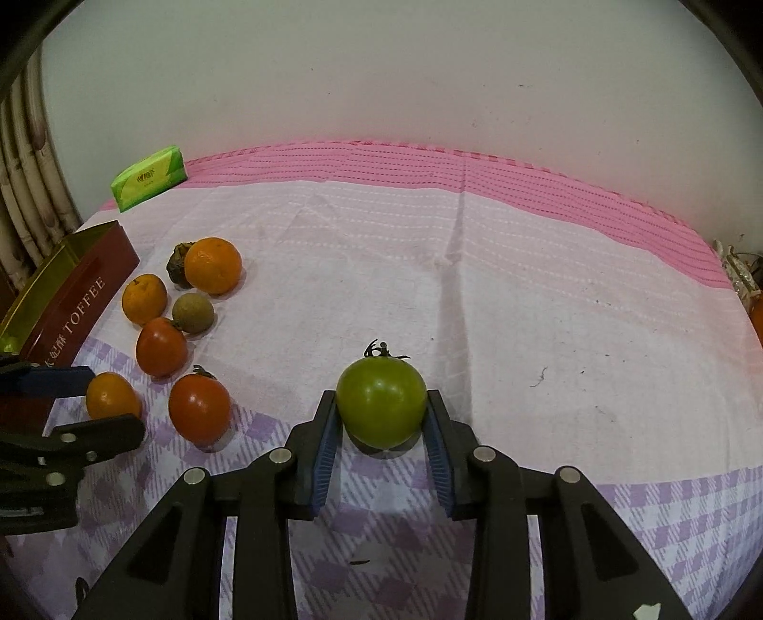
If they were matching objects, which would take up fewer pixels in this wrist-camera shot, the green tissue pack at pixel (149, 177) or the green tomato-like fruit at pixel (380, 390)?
The green tissue pack.
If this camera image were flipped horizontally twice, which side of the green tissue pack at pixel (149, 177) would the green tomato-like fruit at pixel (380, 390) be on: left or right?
Right.
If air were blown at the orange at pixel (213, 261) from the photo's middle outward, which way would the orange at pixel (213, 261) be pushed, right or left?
Left.
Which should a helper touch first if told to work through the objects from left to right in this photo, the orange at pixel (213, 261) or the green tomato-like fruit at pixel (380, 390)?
The orange.
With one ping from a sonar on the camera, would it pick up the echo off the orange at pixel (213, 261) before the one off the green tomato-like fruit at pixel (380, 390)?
No.
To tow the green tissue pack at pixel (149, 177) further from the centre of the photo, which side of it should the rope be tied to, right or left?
Left.
